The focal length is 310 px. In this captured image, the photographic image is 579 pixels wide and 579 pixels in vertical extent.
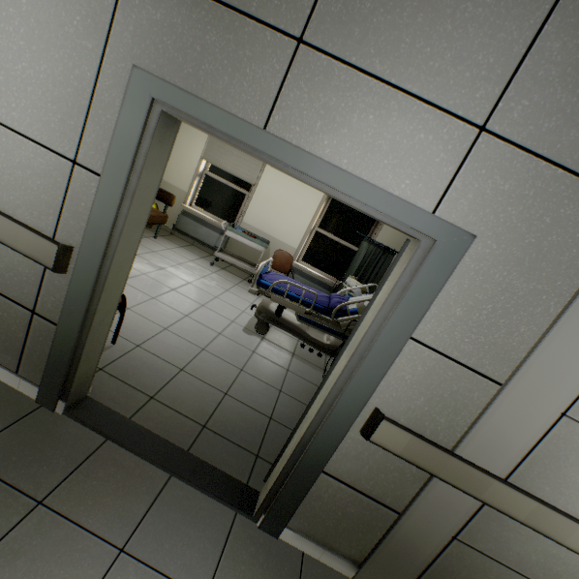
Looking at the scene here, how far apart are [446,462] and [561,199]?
1.43m

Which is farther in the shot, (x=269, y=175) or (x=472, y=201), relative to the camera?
(x=269, y=175)

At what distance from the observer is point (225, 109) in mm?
1538

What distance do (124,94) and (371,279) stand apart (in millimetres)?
5326

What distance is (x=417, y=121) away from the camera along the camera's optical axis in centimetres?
141

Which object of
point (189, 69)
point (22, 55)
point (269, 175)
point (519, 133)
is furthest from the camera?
point (269, 175)

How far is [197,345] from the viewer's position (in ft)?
11.8

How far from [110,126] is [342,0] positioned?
50.7 inches

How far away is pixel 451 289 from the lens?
61.0 inches

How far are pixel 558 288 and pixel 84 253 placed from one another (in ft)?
8.21

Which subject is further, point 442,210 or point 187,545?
point 187,545

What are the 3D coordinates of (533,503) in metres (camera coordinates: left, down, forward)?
(-1.32, 1.16, 1.68)

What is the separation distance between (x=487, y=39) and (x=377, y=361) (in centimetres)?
154

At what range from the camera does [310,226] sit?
6.48 metres

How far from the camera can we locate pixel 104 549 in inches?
62.9

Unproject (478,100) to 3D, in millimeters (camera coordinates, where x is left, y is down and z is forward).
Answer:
(-834, -834, 1356)

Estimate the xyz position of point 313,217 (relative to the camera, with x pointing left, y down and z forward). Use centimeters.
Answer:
(-50, -150, 643)

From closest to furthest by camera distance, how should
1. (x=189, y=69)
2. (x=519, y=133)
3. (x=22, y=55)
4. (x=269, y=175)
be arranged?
(x=519, y=133), (x=189, y=69), (x=22, y=55), (x=269, y=175)

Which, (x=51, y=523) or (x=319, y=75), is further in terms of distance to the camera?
(x=51, y=523)

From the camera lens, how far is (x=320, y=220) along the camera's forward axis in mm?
6601

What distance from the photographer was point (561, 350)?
4.92ft

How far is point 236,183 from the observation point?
6.74 metres

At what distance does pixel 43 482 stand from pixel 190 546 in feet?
2.94
